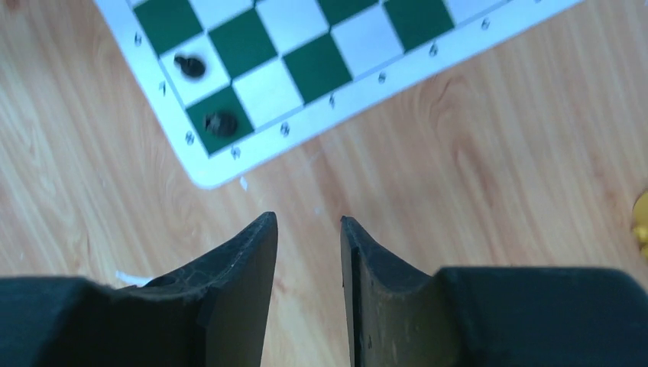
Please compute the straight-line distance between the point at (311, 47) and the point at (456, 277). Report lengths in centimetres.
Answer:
20.8
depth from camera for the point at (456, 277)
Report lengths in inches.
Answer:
1.3
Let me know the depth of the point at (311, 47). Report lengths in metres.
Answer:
0.216
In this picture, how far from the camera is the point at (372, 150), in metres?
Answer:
0.222
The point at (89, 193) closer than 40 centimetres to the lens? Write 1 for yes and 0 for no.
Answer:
1
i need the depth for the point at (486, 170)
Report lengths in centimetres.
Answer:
22.2
